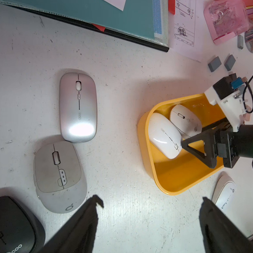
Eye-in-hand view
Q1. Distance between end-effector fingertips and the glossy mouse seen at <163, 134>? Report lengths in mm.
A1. 211 mm

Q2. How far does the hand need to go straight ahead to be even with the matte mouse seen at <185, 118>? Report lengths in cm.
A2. 24.5 cm

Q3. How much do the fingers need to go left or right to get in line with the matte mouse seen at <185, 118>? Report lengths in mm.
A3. right: 85 mm

